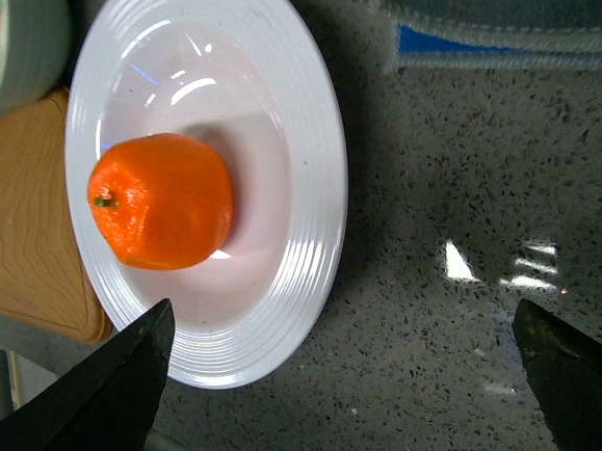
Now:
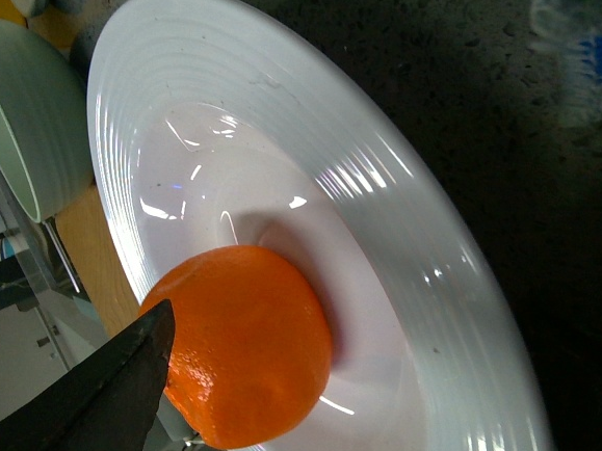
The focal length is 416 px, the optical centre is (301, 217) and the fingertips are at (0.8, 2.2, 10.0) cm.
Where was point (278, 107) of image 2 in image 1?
[257, 28]
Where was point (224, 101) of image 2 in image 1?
[221, 23]
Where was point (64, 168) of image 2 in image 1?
[36, 66]
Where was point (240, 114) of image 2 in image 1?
[229, 32]
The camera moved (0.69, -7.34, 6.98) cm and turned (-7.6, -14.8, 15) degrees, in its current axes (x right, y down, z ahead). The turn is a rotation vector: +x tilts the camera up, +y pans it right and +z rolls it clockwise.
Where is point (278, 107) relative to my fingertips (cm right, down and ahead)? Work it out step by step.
Match in image 1: (257, 28)
Lens distortion: small
Without the rotation = (257, 28) rotated by (7.6, 14.8, -15) degrees = (306, -35)
Shift in y = -35 - 107 = -142 px
Pixels from centre = -35 - 217 = -252 px
Depth = (focal length × move down - pixels from centre × move ahead) / shift = (416 × (-7.34) - (-252) × 6.98) / (-142) = (-3053.44 - (-1758.96)) / (-142) = -1294.48 / (-142) = 9.1 cm
Right of the camera = (x - centre x) × depth / focal length = (278 - 301) × 9.1 / 416 = -0.5 cm
Down from the camera = (y - centre y) × depth / focal length = (107 - 217) × 9.1 / 416 = -2.4 cm
From the fingertips = (right, down, depth) - fingertips = (-0.5, -2.4, 9.1) - (0.8, 2.2, 10.0) = (-1.3, -4.6, -0.9) cm
Is that point where the fingertips would close? no
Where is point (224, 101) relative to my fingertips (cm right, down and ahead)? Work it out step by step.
Match in image 1: (221, 23)
Lens distortion: small
Without the rotation = (221, 23) rotated by (7.6, 14.8, -15) degrees = (270, -26)
Shift in y = -26 - 101 = -127 px
Pixels from centre = -26 - 217 = -243 px
Depth = (focal length × move down - pixels from centre × move ahead) / shift = (416 × (-7.34) - (-243) × 6.98) / (-127) = (-3053.44 - (-1696.14)) / (-127) = -1357.3 / (-127) = 10.7 cm
Right of the camera = (x - centre x) × depth / focal length = (224 - 301) × 10.7 / 416 = -2.0 cm
Down from the camera = (y - centre y) × depth / focal length = (101 - 217) × 10.7 / 416 = -3.0 cm
From the fingertips = (right, down, depth) - fingertips = (-2.0, -3.0, 10.7) - (0.8, 2.2, 10.0) = (-2.8, -5.2, 0.7) cm
Is that point where the fingertips would close? no
